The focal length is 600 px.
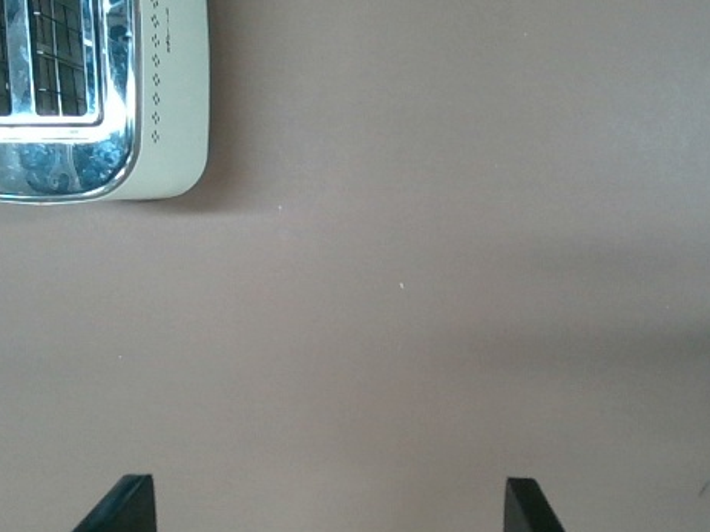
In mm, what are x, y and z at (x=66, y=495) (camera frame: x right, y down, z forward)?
(-309, 247, 629)

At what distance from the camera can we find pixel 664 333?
0.57m

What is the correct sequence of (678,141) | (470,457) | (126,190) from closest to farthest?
(126,190)
(678,141)
(470,457)

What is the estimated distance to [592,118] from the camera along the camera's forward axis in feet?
1.80

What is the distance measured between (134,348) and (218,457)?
0.14m

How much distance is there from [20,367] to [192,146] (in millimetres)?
310

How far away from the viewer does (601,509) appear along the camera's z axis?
592 millimetres

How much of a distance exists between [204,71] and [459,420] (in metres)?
0.41

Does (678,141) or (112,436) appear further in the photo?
(112,436)

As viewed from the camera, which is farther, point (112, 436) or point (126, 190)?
point (112, 436)

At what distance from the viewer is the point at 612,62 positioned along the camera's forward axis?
0.54 metres

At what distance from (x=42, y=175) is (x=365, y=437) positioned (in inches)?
14.87

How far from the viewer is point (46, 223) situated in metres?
0.59

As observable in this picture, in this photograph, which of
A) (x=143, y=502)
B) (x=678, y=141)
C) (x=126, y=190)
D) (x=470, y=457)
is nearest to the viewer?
(x=143, y=502)

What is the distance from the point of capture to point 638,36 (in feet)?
1.76

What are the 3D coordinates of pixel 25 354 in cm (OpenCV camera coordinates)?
(-34.1, 9.2, 61.4)

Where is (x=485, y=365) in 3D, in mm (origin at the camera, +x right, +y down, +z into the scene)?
(129, 99, 583)

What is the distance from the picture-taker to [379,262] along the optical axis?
578 millimetres

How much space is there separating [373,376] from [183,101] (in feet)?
1.01

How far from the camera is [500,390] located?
585mm

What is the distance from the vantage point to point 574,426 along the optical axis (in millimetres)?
584

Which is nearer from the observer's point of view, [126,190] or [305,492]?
[126,190]

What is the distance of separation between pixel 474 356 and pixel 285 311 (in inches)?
7.54
